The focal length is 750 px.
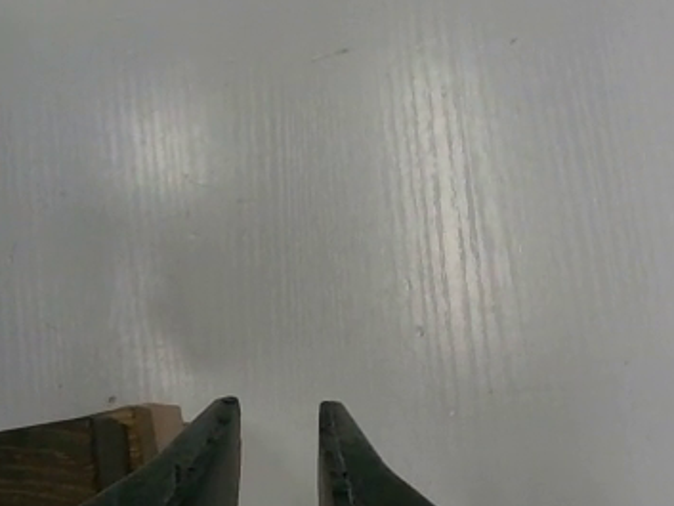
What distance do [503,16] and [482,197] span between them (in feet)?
0.238

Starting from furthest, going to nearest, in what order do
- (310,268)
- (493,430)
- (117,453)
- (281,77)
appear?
(281,77) → (310,268) → (493,430) → (117,453)

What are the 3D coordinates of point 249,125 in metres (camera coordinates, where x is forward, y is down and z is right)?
(0.304, -0.050, -0.035)

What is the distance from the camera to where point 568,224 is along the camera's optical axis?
0.278 m

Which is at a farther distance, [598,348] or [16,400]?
[16,400]

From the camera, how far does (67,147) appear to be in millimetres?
313

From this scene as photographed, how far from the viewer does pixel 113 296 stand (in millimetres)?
295

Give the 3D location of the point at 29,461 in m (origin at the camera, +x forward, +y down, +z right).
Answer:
(0.162, 0.047, -0.069)

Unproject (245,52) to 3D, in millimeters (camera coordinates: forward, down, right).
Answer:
(312, -81, -38)

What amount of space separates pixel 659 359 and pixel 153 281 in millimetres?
189

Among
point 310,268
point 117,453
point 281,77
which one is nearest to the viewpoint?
point 117,453

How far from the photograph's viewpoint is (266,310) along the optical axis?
28.5 centimetres

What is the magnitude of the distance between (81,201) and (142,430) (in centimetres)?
13.0

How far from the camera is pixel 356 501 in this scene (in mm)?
93

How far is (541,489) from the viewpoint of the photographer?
0.843ft

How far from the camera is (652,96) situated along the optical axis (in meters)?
0.285

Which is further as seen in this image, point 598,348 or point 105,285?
point 105,285

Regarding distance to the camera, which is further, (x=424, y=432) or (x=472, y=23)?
(x=472, y=23)

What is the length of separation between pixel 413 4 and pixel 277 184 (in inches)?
3.50

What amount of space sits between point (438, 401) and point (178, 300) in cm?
10.7

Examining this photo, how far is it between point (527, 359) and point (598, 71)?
0.365 ft

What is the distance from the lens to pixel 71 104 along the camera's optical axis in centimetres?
31.8

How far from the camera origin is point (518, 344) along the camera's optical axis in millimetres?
270
